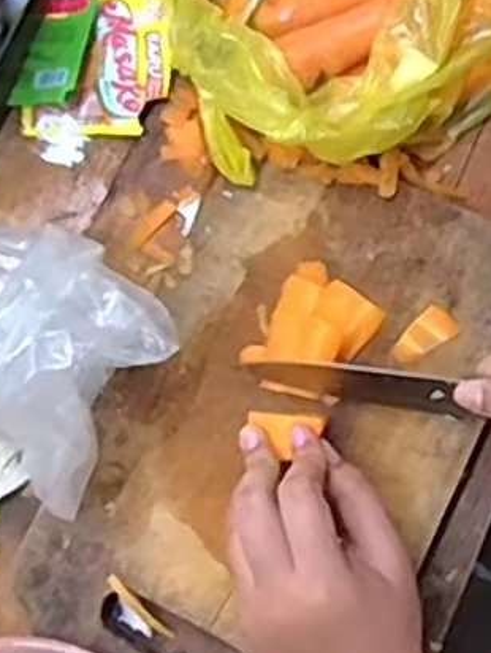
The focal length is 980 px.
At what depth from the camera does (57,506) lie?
0.468 metres

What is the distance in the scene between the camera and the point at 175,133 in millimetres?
540

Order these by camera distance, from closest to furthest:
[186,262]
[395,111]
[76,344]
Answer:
[76,344] < [395,111] < [186,262]

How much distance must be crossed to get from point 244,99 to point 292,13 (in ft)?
0.224

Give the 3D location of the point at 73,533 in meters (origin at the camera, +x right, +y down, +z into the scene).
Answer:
(-0.085, 0.102, 0.508)

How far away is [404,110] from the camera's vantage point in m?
0.471

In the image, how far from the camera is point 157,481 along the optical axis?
50.6 centimetres

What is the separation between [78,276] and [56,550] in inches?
6.06

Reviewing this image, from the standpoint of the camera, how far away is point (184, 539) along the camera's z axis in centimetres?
50.2

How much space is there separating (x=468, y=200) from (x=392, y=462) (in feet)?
0.476

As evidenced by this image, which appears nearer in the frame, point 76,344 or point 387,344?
point 76,344

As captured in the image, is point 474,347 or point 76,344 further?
point 474,347

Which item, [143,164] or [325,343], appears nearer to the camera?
[325,343]

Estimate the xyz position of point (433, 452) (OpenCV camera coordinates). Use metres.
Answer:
(0.094, 0.062, 0.498)

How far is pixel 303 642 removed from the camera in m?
0.433

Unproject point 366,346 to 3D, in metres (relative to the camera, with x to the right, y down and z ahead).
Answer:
(0.062, 0.010, 0.500)

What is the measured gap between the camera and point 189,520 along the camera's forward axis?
19.83 inches

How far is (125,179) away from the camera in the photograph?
54.3 centimetres

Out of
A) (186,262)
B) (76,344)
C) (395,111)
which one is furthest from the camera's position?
(186,262)

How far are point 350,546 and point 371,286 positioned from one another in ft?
0.440

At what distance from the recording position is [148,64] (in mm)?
537

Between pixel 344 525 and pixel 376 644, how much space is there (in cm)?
5.3

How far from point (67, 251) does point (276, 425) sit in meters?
0.127
